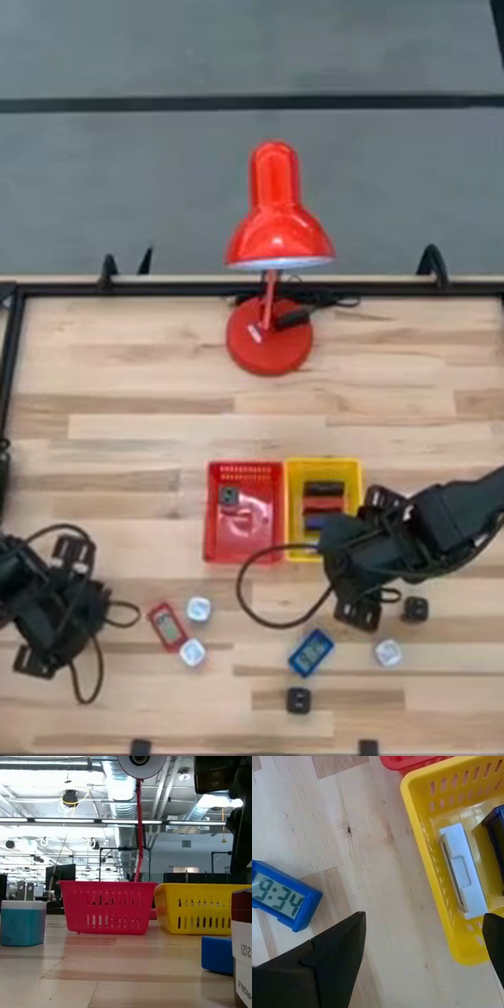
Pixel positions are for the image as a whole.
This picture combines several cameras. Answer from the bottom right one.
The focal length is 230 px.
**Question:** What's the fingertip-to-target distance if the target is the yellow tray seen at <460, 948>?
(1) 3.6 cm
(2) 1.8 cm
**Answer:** (1)

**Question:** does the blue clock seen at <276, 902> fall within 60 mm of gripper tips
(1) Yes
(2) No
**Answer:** (2)

